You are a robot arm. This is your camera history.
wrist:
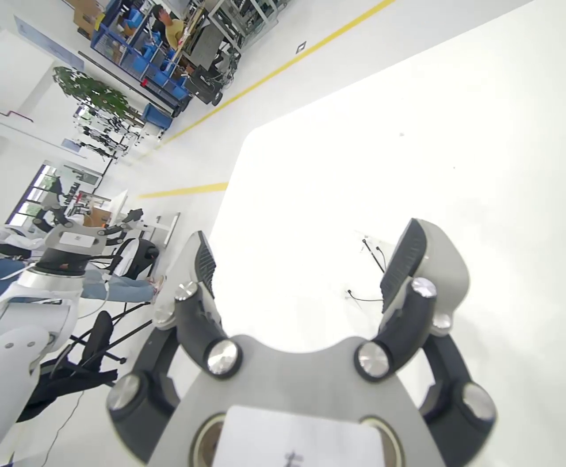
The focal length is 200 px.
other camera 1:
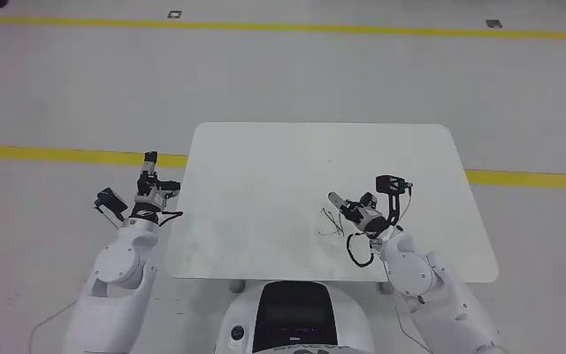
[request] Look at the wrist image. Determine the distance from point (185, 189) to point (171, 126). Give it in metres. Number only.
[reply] 2.87
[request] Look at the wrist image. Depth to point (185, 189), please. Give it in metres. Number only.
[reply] 2.80
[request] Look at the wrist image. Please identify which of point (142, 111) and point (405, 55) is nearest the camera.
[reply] point (405, 55)
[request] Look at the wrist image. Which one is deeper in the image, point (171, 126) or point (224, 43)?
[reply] point (171, 126)
